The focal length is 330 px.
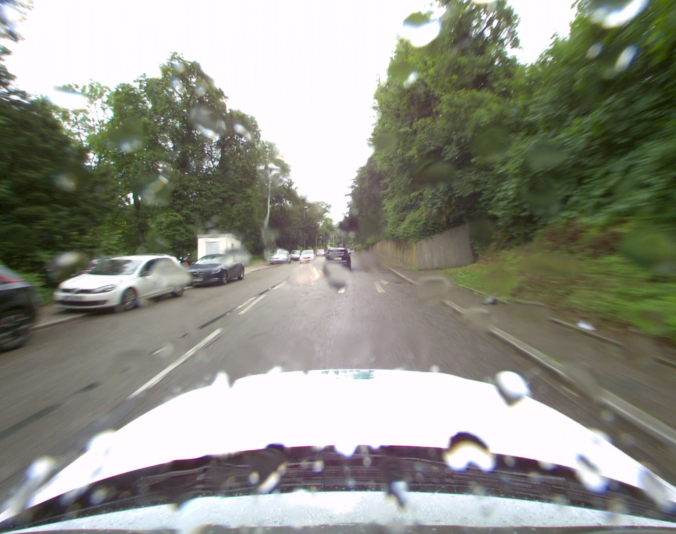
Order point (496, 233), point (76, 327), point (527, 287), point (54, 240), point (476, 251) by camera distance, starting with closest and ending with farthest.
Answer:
point (527, 287), point (76, 327), point (54, 240), point (496, 233), point (476, 251)

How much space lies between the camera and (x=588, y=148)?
8380mm

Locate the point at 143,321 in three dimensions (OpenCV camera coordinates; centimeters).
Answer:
(-437, 120, 759)

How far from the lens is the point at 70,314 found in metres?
8.69

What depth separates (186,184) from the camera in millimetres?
33336

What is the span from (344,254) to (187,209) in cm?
2092

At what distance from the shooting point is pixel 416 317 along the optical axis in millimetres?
7222

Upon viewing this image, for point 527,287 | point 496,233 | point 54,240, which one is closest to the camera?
point 527,287

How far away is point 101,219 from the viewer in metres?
12.0

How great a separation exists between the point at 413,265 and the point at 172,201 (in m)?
27.6

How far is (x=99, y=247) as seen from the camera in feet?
40.7

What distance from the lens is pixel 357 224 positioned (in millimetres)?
74412

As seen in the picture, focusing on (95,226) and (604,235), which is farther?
(95,226)

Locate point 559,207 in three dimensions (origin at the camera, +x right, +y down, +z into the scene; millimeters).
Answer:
(5943, -1572, 8652)

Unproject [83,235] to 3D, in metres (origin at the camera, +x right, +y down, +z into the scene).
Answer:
(-8.80, -1.10, 11.51)

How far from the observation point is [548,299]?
690 centimetres

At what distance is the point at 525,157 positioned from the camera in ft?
29.1

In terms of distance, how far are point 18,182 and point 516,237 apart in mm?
18085

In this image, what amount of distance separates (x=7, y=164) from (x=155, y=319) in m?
8.16

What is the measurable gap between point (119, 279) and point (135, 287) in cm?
47

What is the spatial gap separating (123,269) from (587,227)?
13.3 meters

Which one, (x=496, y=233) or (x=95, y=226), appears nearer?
(x=95, y=226)

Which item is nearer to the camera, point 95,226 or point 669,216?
point 669,216
